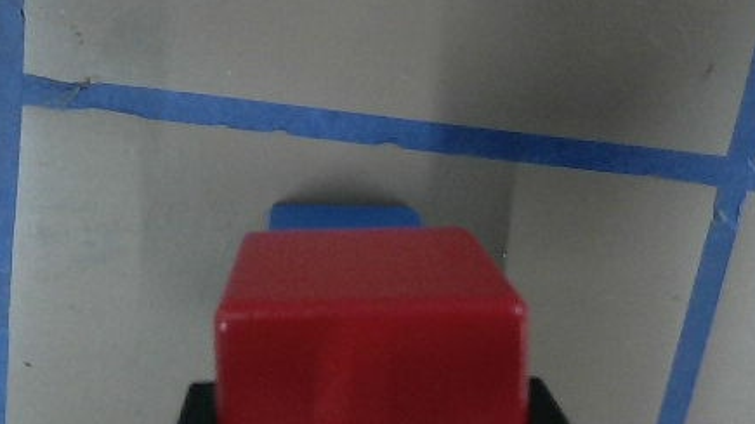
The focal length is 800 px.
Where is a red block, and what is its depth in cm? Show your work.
Position in the image: (372, 393)
Edge pixels: (217, 388), (525, 388)
Size in pixels = 525 - 217 = 308 px
Real size ≈ 4.8 cm
Depth = focal length × real size / size in pixels = 800 × 4.8 / 308 = 12.5 cm
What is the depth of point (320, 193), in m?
0.26
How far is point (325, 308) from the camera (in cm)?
12.4
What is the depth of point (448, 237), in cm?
16.4
